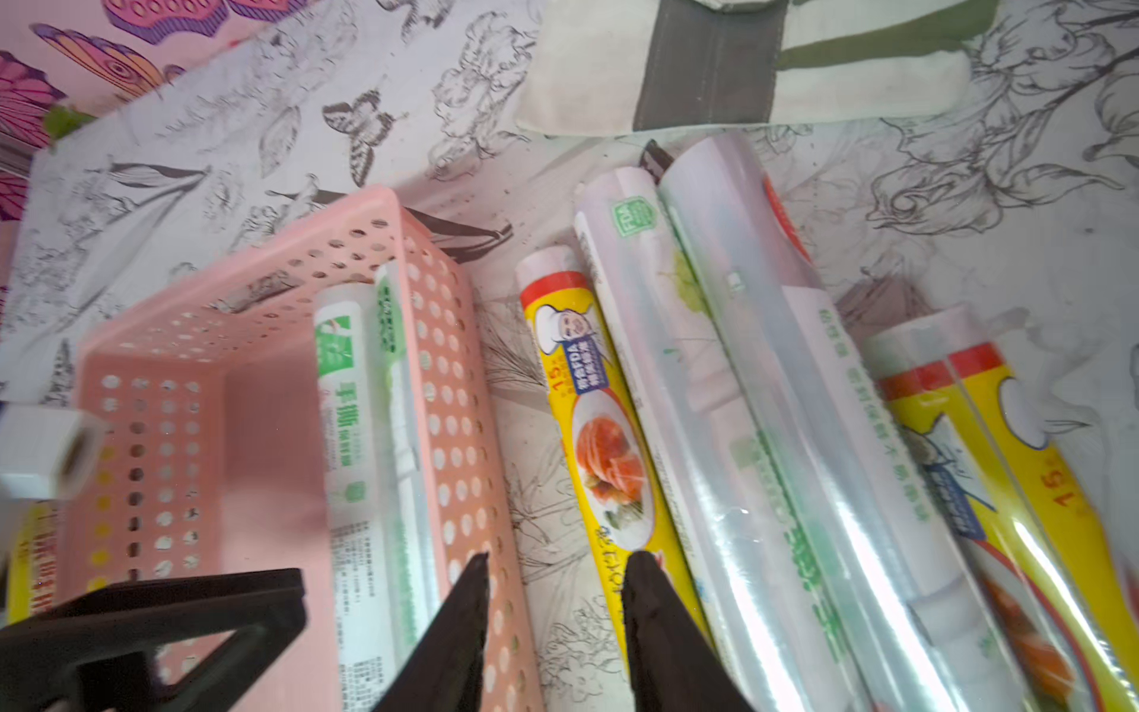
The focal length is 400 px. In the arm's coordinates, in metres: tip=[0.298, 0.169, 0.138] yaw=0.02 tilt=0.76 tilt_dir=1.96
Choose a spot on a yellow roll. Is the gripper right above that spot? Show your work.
Yellow roll: pixel (591, 419)
Spot straight below the gripper: (627, 519)
Offset right in the image ≈ -0.016 m
Offset up in the image ≈ 0.042 m
Image right, in the arm's axes = (cos(yaw), sin(yaw)) = (cos(0.02), sin(0.02)) = (1.000, 0.020)
Image up, in the arm's axes = (-sin(yaw), cos(yaw)) = (-0.020, 1.000)
Move = offset right * image right + offset up * image up = -0.016 * (1.000, 0.020) + 0.042 * (-0.020, 1.000) = (-0.017, 0.042) m
New position = tip + move = (0.298, 0.169) + (-0.017, 0.042) = (0.281, 0.211) m
Distance to move = sqrt((-0.017)^2 + 0.042^2) = 0.045 m
Lined up (within 0.02 m)? 0.045 >= 0.02, so no
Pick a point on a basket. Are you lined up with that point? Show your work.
Basket: pixel (265, 381)
Spot straight below the gripper: (627, 519)
Offset right in the image ≈ -0.289 m
Offset up in the image ≈ 0.075 m
Image right, in the arm's axes = (cos(yaw), sin(yaw)) = (cos(0.02), sin(0.02)) = (1.000, 0.020)
Image up, in the arm's axes = (-sin(yaw), cos(yaw)) = (-0.020, 1.000)
Move = offset right * image right + offset up * image up = -0.289 * (1.000, 0.020) + 0.075 * (-0.020, 1.000) = (-0.290, 0.069) m
New position = tip + move = (0.298, 0.169) + (-0.290, 0.069) = (0.008, 0.238) m
Distance to move = sqrt((-0.290)^2 + 0.069^2) = 0.298 m
Lined up (within 0.02 m)? 0.298 >= 0.02, so no
